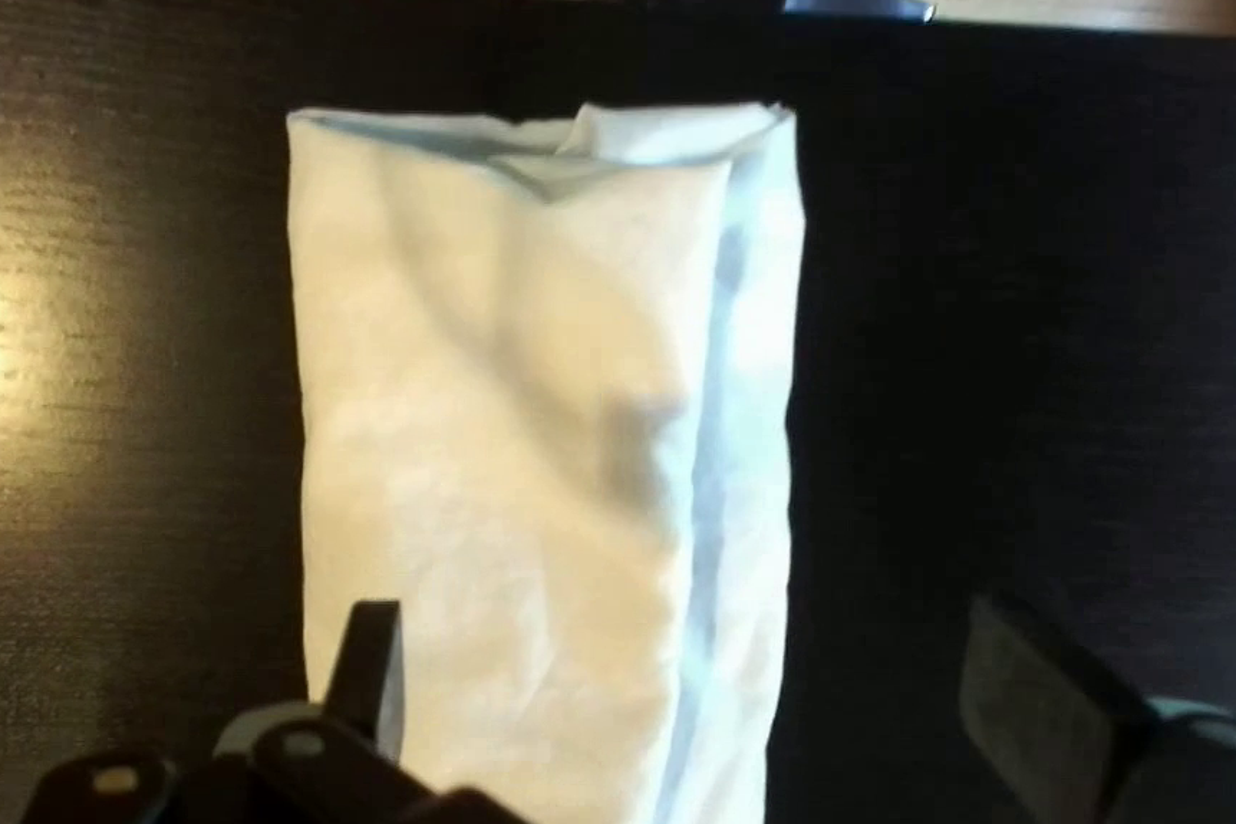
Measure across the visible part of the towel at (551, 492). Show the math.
True span: about 14.5 cm
Endpoints: (301, 495), (788, 490)
Span in pixels = sqrt((788 - 301)^2 + (495 - 490)^2) = 487 px
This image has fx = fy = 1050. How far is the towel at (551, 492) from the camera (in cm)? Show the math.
Depth = focal length * true span / span in pixels = 1050 * 14.5 / 487 = 31.3 cm
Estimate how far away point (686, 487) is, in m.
0.30
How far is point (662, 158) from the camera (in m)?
0.28
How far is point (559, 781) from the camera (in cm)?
32.4
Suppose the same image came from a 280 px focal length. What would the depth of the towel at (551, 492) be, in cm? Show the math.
Depth = focal length * true span / span in pixels = 280 * 14.5 / 487 = 8.3 cm
